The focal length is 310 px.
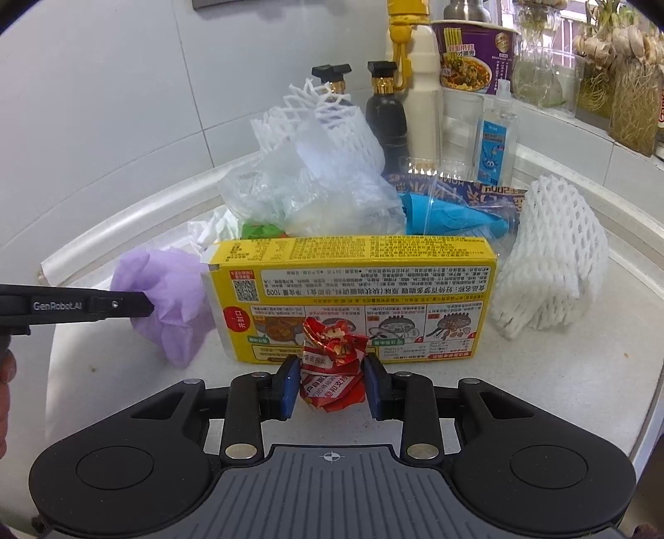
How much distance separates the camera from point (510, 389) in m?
0.17

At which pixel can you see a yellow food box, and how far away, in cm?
[353, 290], 15.9 cm

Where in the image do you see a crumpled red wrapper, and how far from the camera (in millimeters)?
(332, 369), 131 millimeters

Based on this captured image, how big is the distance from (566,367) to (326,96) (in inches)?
11.71

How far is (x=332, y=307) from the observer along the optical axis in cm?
16.7

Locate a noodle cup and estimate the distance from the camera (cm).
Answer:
(473, 58), 28.6 cm

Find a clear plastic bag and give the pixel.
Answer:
(307, 195)

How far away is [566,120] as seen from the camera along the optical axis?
23.5 cm

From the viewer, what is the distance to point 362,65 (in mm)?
328

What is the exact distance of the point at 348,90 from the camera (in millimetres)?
343

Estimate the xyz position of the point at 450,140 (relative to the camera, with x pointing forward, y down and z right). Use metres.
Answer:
(0.341, -0.186, 0.153)

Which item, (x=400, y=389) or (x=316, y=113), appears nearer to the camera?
(x=400, y=389)

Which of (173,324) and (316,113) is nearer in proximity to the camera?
(173,324)

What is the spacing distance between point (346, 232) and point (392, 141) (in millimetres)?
212

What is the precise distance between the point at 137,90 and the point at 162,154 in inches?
3.19

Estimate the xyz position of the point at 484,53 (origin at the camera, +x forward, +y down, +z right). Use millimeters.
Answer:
(274, -297, 196)

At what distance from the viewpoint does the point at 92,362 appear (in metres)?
0.22

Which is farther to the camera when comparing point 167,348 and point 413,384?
point 167,348

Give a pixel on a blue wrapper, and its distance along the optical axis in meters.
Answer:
(448,216), 0.212 meters

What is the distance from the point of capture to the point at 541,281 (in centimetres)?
14.7

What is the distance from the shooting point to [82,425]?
172 millimetres

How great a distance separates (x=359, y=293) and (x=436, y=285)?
40mm
